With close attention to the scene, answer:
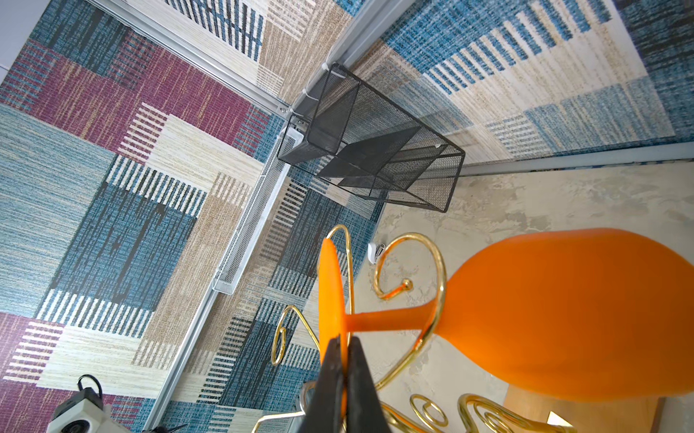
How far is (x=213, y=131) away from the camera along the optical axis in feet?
2.23

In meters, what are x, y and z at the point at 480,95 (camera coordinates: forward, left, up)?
(0.391, -0.220, 0.179)

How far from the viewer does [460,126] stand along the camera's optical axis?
48.0 cm

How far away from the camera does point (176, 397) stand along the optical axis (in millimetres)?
690

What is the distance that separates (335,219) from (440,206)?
0.36 m

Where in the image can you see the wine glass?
(562, 311)

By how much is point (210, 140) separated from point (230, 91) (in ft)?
0.47

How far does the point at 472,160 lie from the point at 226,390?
92.1 cm

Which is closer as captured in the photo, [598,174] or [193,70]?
[598,174]

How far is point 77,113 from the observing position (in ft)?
1.85

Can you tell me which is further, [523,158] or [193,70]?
[193,70]

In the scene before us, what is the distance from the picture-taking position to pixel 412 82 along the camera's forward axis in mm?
429

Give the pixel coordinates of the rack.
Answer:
(440, 269)

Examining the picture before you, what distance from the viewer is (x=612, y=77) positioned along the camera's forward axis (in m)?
0.28

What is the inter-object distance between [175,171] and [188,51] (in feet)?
0.95

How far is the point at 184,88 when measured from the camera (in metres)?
0.64

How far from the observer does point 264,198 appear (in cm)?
70.1

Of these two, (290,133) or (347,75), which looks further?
(290,133)

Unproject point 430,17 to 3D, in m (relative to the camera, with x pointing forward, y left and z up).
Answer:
(0.309, -0.111, 0.233)
